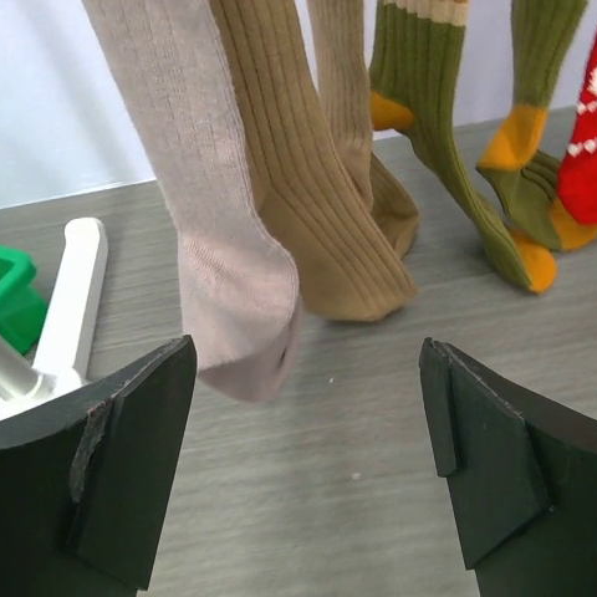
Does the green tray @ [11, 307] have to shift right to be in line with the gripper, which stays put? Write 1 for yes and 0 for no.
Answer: 1
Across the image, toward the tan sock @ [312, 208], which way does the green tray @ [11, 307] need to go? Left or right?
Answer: right
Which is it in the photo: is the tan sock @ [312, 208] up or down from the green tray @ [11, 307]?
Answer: up
